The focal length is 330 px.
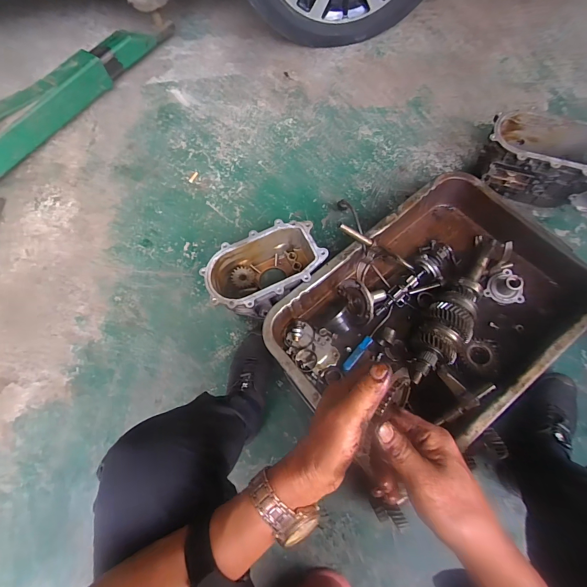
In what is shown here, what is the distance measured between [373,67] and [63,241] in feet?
3.629

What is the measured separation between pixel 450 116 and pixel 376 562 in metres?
1.125

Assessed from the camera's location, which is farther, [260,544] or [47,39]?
[47,39]

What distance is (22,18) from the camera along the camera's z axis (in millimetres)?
1199

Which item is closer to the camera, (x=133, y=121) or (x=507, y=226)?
(x=507, y=226)

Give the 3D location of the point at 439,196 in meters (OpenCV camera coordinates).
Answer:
(0.386, -0.255, 0.868)

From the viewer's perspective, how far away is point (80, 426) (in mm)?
755

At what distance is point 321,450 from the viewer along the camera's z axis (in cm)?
26.2

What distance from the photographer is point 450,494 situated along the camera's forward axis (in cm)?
25.2

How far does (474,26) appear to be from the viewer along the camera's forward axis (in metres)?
1.108

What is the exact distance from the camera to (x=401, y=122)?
3.284ft

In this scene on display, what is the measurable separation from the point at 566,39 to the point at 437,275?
2.859ft

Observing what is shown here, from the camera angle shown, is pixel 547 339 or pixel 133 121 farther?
pixel 133 121

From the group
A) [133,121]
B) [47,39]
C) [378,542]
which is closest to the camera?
[378,542]

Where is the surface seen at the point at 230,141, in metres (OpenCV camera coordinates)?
(-0.192, -0.464, 1.005)

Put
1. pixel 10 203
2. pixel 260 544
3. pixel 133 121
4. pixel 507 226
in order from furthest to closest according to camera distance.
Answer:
pixel 133 121
pixel 10 203
pixel 507 226
pixel 260 544

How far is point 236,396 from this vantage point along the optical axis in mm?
589

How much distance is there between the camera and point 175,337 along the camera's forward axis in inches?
32.40

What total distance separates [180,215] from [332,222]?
429 millimetres

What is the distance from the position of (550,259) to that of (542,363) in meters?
0.267

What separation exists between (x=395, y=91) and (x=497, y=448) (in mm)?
1021

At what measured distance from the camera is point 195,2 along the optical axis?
45.65 inches

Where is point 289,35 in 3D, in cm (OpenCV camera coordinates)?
(-1.5, -85.5, 109.1)
